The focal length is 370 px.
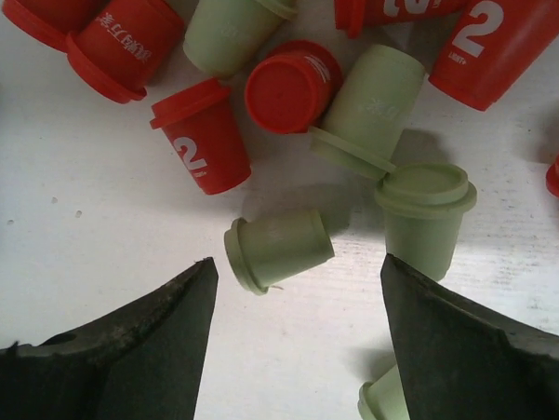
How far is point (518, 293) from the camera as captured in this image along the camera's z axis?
16.4cm

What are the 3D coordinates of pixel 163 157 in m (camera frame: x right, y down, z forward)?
(-0.059, -0.027, 0.185)

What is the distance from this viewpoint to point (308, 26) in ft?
0.485

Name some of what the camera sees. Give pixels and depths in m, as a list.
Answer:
- pale green capsule (278, 250): 0.155 m

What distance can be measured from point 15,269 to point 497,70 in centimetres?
28.7

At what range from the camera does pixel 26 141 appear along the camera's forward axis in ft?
0.663

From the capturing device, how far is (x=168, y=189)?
0.624ft

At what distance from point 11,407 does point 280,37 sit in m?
0.147

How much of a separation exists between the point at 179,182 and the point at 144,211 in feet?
0.095

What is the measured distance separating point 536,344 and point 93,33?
17.1cm

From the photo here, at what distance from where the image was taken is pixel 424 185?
0.133m

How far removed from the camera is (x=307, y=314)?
7.65 inches

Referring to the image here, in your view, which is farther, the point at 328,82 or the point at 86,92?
the point at 86,92

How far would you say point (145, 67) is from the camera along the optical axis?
0.496 ft

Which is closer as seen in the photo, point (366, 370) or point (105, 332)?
point (105, 332)

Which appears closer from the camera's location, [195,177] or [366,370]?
[195,177]

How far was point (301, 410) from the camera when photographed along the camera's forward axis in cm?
21.7

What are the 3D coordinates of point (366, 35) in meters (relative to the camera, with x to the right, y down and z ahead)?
(0.035, -0.069, 0.144)
